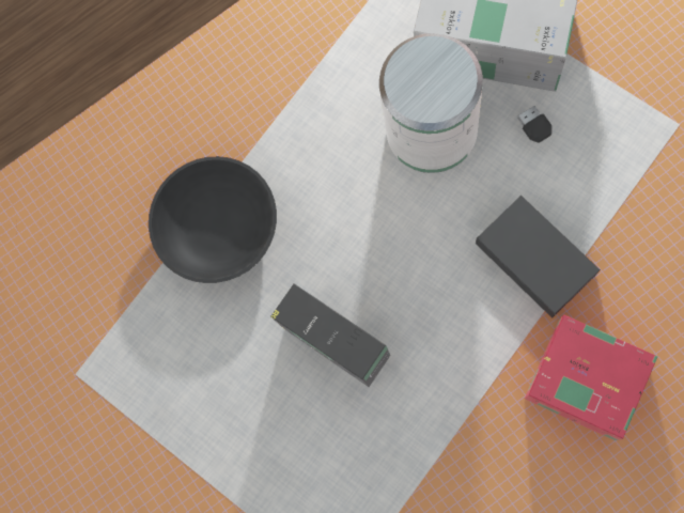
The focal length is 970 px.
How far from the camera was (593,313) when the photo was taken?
0.76 metres

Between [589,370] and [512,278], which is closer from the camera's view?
[589,370]

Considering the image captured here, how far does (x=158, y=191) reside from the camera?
2.560ft

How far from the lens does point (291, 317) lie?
711 mm

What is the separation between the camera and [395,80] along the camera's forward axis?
27.38 inches

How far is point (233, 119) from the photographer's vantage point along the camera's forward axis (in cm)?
82.0

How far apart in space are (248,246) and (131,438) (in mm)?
178

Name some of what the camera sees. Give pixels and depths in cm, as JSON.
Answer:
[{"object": "box", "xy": [537, 255], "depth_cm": 74.9}, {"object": "can", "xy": [431, 102], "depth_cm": 68.9}]

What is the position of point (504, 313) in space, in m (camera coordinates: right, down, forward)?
(0.128, 0.045, 0.762)

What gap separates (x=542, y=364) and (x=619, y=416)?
0.213 ft

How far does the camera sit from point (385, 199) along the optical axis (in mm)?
792

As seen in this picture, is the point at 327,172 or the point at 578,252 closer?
the point at 578,252

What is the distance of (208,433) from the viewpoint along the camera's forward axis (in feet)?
2.51

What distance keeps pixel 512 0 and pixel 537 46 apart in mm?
42

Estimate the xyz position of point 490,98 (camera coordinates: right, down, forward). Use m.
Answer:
(0.122, -0.130, 0.801)

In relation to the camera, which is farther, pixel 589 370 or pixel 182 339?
pixel 182 339

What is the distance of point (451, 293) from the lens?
0.77 m

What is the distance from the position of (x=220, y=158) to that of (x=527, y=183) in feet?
0.81
